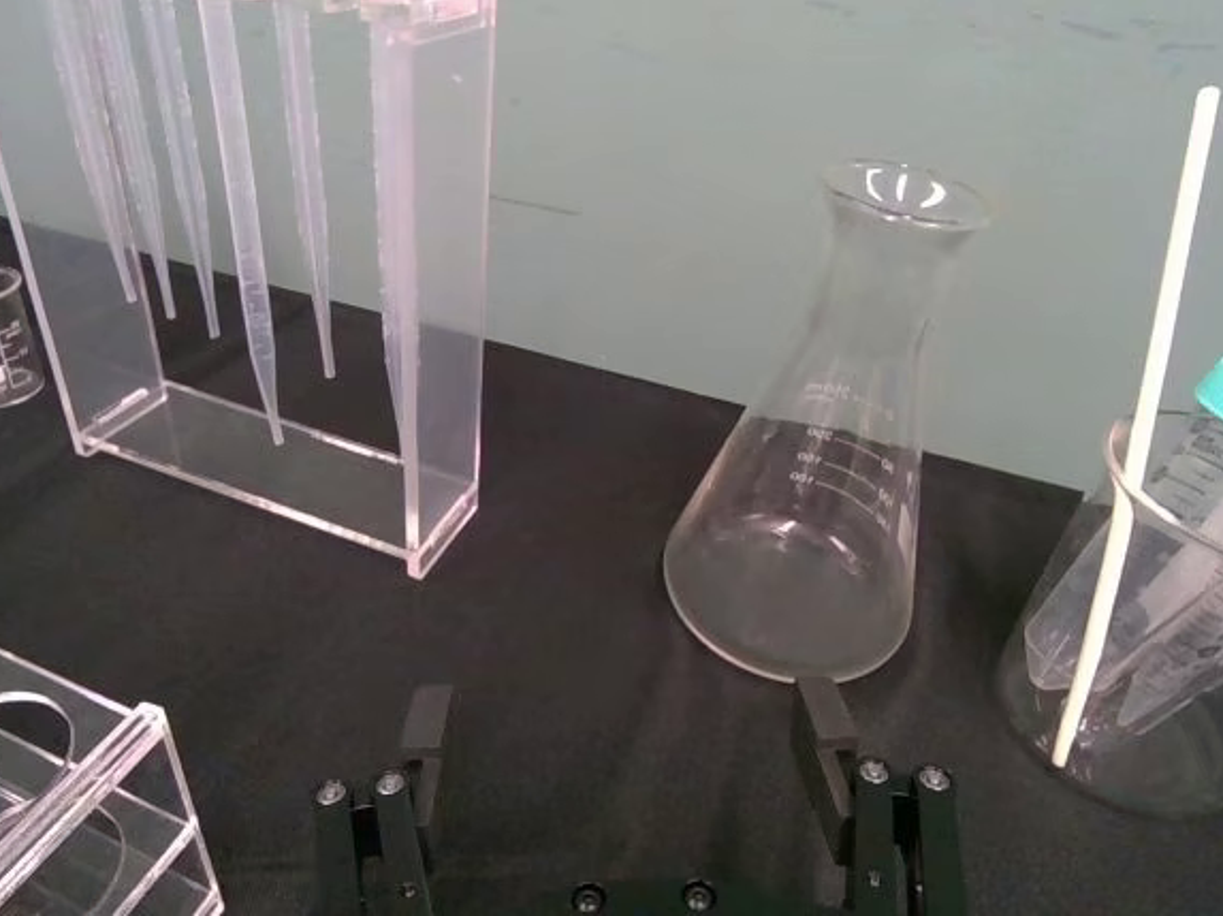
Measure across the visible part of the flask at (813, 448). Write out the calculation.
Real size: about 15.7 cm
Edges: (771, 678), (867, 161)
Size in pixels = sqrt((867 - 771)^2 + (678 - 161)^2) = 526 px
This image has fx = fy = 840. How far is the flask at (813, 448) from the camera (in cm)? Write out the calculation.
Depth = focal length * real size / size in pixels = 840 * 15.7 / 526 = 25.1 cm
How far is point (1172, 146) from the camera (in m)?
0.492
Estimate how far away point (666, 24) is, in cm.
56.8
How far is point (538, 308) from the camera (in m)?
0.725
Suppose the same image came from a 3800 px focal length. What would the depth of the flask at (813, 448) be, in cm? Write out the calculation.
Depth = focal length * real size / size in pixels = 3800 * 15.7 / 526 = 113.4 cm
